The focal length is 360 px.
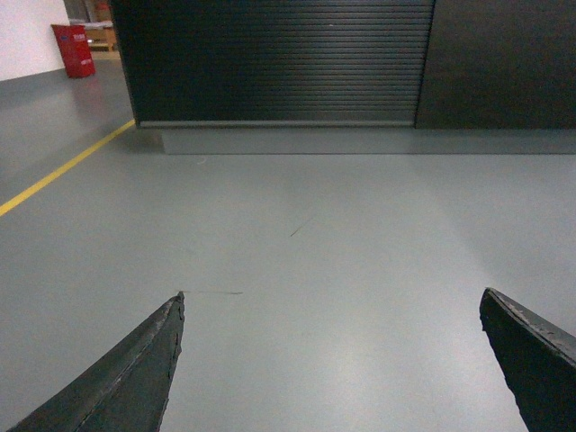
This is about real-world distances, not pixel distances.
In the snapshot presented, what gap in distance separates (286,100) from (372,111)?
38.3 centimetres

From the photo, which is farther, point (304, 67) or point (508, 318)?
point (304, 67)

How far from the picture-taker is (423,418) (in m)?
0.662

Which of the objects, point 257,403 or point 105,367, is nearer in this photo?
point 105,367

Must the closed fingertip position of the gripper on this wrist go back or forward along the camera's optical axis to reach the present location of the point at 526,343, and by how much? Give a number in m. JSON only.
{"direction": "back", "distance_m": 0.022}

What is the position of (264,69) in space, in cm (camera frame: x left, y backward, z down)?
(13.4, -153.4, -65.3)

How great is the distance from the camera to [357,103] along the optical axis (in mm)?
1593

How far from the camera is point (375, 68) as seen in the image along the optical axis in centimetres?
152.5

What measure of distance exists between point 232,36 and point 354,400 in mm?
1405

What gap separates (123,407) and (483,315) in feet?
0.305

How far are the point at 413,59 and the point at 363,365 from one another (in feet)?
4.201

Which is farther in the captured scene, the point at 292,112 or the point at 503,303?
the point at 292,112

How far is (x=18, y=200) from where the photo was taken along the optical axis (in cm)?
140.7

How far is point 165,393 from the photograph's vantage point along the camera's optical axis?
0.290 ft

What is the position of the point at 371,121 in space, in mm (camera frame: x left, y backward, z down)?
(-341, -1631, -457)

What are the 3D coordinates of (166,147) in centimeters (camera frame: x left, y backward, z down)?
(63.5, -177.1, -37.3)

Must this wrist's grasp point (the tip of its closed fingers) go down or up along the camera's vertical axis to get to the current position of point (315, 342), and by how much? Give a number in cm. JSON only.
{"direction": "down", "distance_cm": 24.6}

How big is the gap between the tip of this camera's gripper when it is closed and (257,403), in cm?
67.2

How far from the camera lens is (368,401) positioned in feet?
2.267

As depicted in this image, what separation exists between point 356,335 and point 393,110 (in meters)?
1.125

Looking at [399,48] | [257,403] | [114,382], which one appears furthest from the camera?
[399,48]

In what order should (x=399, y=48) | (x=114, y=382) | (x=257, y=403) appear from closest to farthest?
(x=114, y=382), (x=257, y=403), (x=399, y=48)

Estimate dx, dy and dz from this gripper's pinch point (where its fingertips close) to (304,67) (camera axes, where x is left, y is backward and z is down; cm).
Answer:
(-2.9, -142.5, -68.3)

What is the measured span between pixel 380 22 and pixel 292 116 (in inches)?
20.20

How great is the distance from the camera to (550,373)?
0.074m

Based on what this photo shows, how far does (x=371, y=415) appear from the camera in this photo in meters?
0.668

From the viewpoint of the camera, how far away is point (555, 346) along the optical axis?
0.246ft
